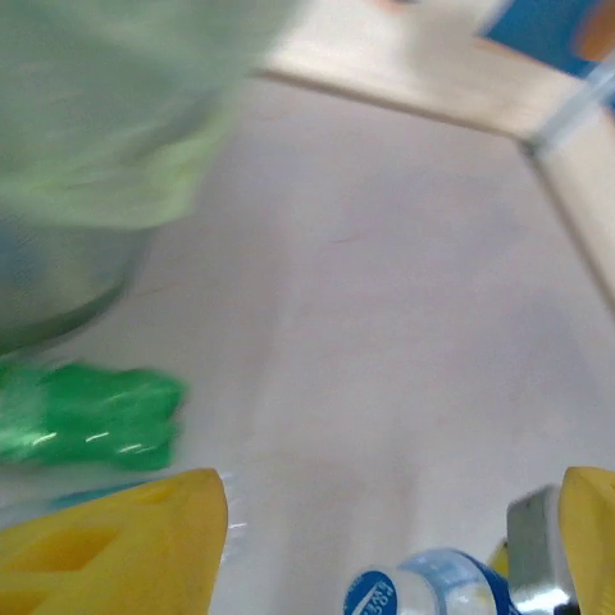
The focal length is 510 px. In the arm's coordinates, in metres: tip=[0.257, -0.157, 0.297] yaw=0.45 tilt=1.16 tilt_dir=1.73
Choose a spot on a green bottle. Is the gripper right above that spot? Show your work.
Green bottle: pixel (73, 413)
Going straight down, the gripper lands at: (131, 611)
Offset right in the picture ≈ -0.062 m
Offset up in the picture ≈ 0.085 m
Picture right, in the arm's axes = (cos(yaw), sin(yaw)) = (cos(0.45), sin(0.45)) = (0.900, 0.435)
Picture up, in the arm's axes = (-sin(yaw), cos(yaw)) = (-0.435, 0.900)
Move = offset right × picture right + offset up × picture up = -0.062 × (0.900, 0.435) + 0.085 × (-0.435, 0.900) = (-0.093, 0.050) m
New position = tip + move = (0.257, -0.157) + (-0.093, 0.050) = (0.164, -0.107) m
Distance to move = √((-0.093)² + 0.050²) = 0.106 m
Lined up (within 0.02 m)? 0.106 ≥ 0.02, so no
